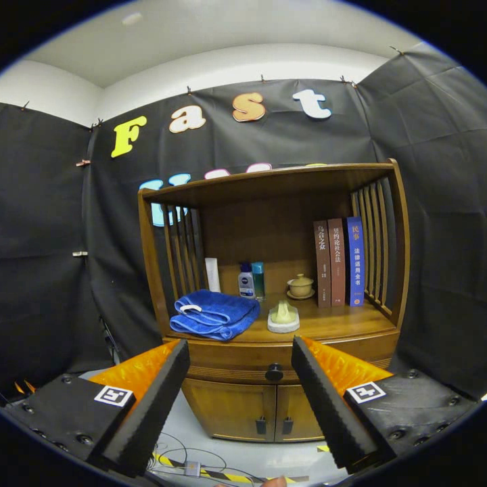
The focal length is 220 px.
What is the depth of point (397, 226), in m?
0.37
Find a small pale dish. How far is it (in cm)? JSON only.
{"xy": [283, 316], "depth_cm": 46.7}
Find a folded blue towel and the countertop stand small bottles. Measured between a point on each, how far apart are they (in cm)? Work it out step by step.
Folded blue towel: pixel (216, 313), depth ≈ 49.1 cm
Countertop stand small bottles: pixel (247, 281), depth ≈ 72.6 cm
Difference in the image plane ≈ 9.6 cm
Depth difference = 72.6 - 49.1 = 23.5 cm
Total distance = sqrt(difference in the image plane^2 + depth difference^2) = sqrt(9.6^2 + 23.5^2) = 25.4 cm
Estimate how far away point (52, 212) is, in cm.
94.0
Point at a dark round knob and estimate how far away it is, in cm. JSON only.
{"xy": [273, 372], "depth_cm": 39.8}
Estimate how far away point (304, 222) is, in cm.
71.5
